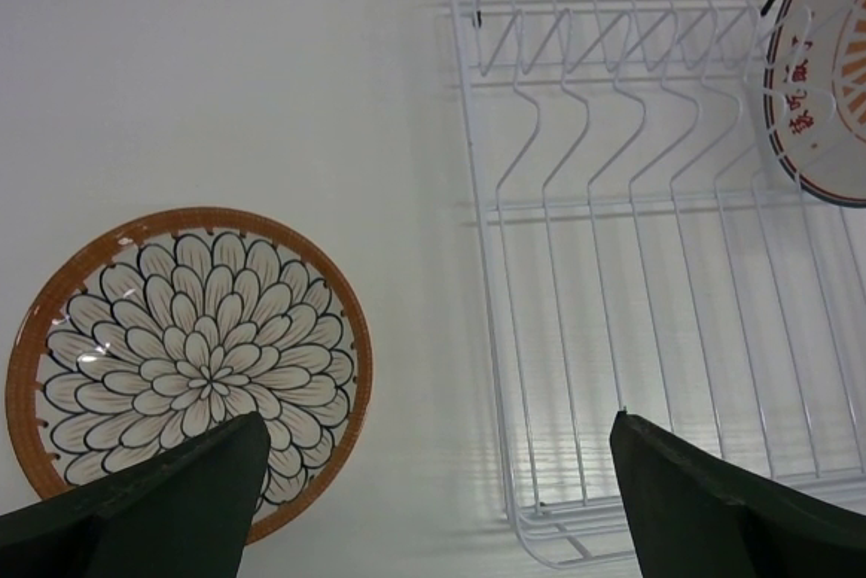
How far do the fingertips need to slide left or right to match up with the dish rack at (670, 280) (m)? Right 0.153 m.
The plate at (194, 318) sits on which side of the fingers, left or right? Left.
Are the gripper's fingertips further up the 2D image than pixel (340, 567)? Yes.
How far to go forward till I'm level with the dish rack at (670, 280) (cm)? 21.6 cm.
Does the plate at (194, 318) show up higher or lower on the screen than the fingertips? Higher.
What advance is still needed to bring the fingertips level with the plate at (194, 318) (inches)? 6.8 in.
